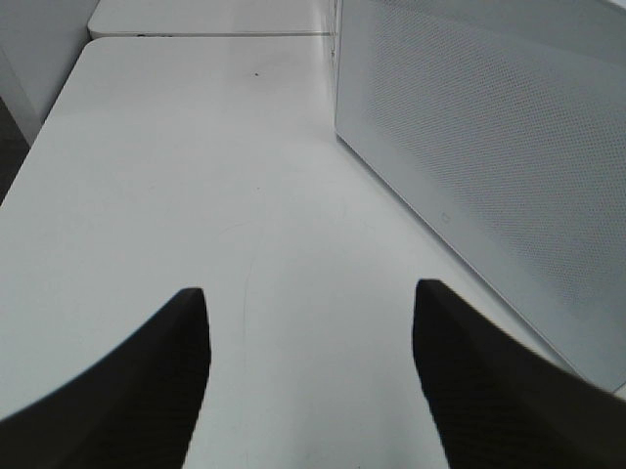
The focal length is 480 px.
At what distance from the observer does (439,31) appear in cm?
34.0

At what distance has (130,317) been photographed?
15.20 inches

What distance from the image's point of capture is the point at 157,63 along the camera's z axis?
0.65m

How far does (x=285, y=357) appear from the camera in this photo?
364 millimetres

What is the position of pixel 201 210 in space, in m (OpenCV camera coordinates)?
(-0.106, -0.003, 0.466)

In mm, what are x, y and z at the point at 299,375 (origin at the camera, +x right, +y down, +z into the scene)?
(-8, 119, 354)

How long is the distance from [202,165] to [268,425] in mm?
278

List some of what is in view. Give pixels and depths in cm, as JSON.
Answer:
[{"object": "perforated white microwave panel", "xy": [489, 147], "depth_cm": 34.0}]

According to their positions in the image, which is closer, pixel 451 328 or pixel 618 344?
pixel 451 328

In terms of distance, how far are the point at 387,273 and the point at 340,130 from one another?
181 millimetres

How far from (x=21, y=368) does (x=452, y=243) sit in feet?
1.17

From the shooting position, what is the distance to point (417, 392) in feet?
1.14

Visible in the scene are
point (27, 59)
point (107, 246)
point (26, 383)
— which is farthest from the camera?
point (27, 59)

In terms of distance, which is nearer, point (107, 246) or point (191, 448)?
point (191, 448)

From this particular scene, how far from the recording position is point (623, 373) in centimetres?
31.3

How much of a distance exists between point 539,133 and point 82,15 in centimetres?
65.9

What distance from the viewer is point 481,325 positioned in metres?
0.10

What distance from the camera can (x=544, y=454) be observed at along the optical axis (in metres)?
0.06
